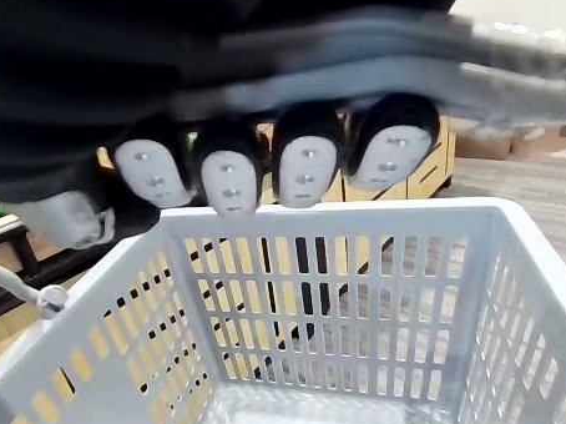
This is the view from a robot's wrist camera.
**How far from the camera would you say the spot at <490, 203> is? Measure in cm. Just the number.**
25.1

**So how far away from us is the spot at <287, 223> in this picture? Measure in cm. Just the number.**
28.2

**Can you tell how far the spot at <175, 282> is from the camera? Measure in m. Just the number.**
0.308

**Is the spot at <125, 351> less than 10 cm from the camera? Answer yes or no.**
No

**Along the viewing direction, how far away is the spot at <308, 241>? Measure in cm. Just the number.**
29.0

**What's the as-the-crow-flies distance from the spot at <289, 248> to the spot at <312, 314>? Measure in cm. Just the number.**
6.4

